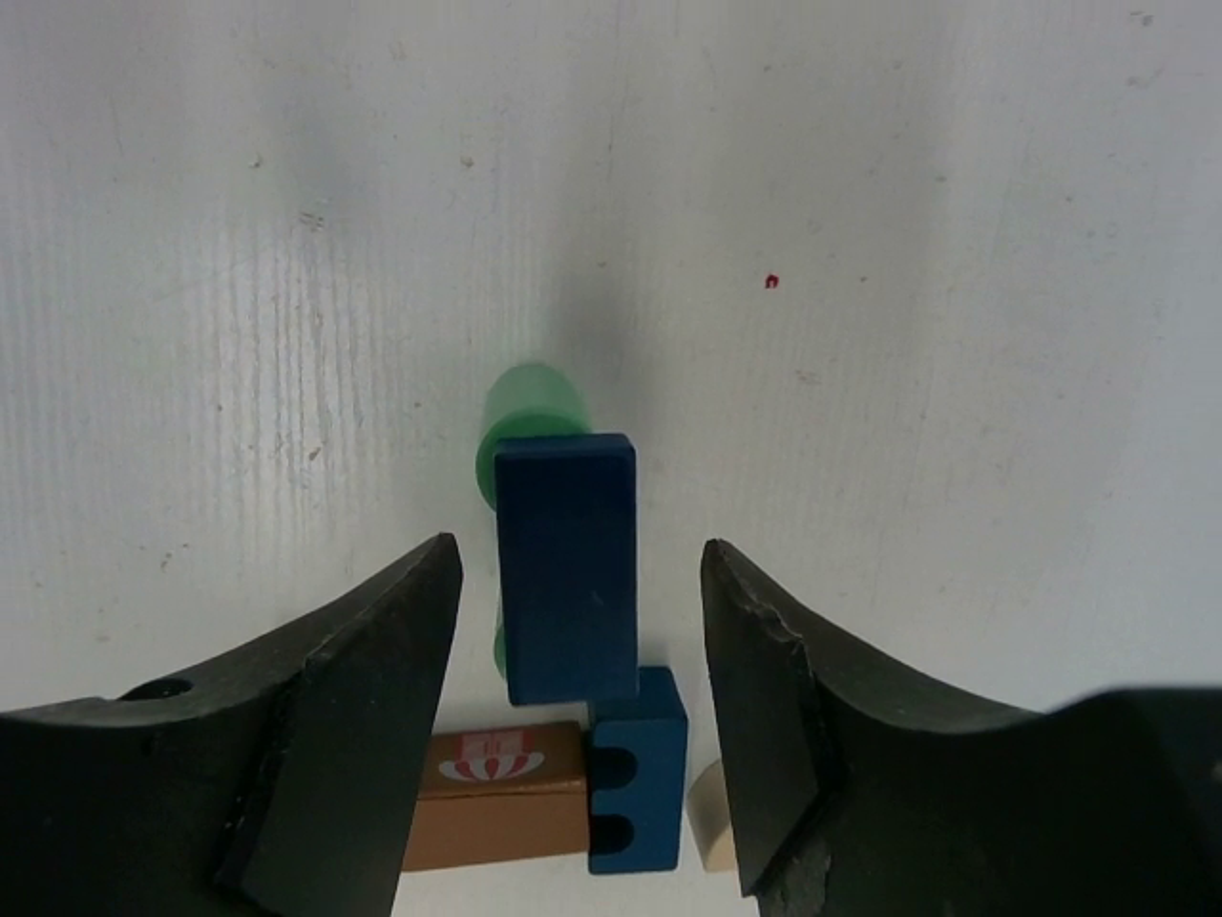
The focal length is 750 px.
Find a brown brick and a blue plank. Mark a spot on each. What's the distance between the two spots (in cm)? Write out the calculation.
Brown brick: pixel (497, 793), depth: about 22.9 cm
Blue plank: pixel (566, 566), depth: about 16.1 cm
Offset in the image plane: about 8.3 cm
Depth offset = 22.9 - 16.1 = 6.8 cm
Total distance = sqrt(offset in the image plane^2 + depth offset^2) = sqrt(8.3^2 + 6.8^2) = 10.7 cm
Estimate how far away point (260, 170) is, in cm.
19.9
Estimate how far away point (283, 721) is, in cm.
7.2
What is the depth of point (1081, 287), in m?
0.23
